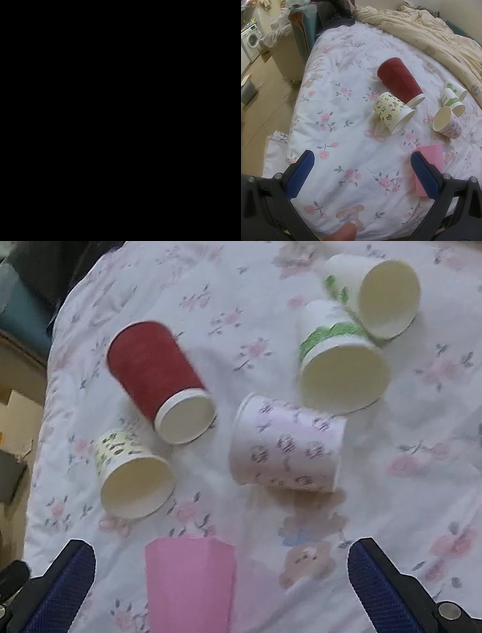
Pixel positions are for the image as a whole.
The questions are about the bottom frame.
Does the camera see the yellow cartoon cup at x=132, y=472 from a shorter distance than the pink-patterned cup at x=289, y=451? No
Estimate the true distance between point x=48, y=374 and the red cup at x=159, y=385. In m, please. 0.366
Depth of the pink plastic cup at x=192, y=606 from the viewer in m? 0.200
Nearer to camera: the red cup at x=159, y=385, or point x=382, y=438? point x=382, y=438
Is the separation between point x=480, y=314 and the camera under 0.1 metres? No
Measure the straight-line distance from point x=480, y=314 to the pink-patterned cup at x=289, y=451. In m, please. 0.216
